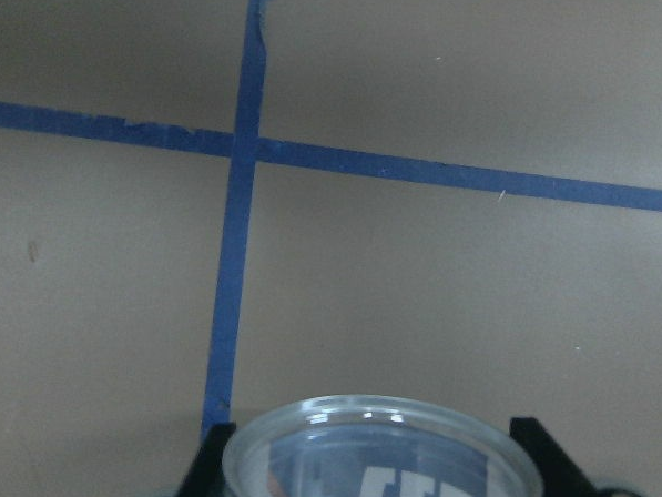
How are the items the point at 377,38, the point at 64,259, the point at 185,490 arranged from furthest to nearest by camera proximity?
the point at 377,38 → the point at 64,259 → the point at 185,490

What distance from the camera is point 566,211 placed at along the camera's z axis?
0.222m

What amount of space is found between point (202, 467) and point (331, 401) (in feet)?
0.265

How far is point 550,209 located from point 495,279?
0.040 meters

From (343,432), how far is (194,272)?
81mm

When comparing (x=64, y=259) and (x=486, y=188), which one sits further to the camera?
(x=486, y=188)

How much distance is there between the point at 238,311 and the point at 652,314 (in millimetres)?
178

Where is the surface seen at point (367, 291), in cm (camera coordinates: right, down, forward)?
(1.5, 1.7, 20.5)

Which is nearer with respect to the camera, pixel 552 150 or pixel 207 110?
pixel 207 110

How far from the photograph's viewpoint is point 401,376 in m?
0.204

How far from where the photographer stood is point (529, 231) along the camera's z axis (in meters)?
0.219

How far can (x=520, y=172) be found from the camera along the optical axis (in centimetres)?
22.0

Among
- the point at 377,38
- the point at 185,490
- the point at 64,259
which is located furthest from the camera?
the point at 377,38

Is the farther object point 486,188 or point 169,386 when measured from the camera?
point 486,188

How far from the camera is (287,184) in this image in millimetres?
204

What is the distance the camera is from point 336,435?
18.5 cm

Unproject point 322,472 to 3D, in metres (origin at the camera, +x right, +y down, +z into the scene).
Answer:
(-0.003, 0.080, 0.183)

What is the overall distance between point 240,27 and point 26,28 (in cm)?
8.0

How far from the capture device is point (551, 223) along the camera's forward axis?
0.221 meters

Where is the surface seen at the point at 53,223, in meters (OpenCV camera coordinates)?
(-0.102, -0.009, 0.189)

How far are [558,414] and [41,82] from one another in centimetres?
24.2

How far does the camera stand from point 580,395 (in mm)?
215

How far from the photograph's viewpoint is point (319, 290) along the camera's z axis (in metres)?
0.202
